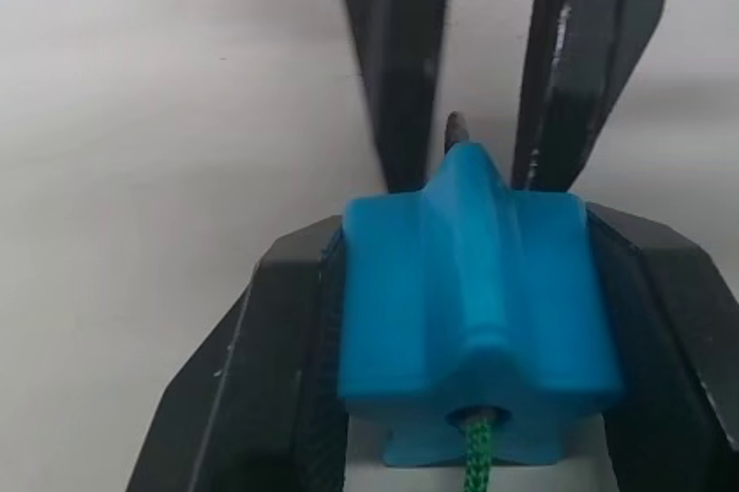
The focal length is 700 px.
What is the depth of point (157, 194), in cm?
12.0
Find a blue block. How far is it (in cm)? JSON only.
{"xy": [473, 332], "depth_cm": 6.7}
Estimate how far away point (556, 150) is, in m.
0.097
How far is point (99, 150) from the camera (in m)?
0.129
